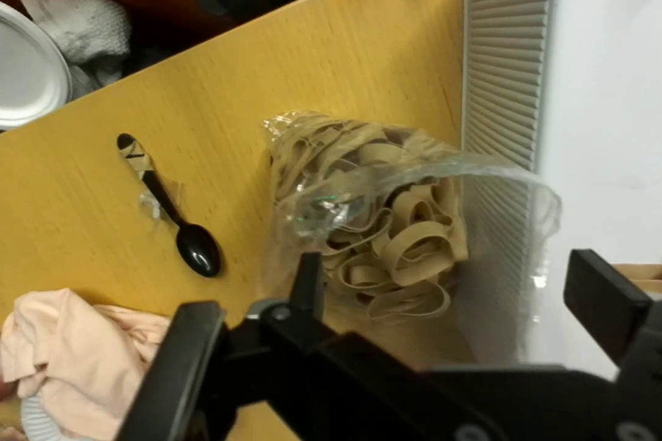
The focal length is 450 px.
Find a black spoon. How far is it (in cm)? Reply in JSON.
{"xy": [198, 250], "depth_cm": 43.5}
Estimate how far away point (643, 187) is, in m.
0.269
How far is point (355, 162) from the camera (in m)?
0.274
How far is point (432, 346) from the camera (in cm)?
49.2
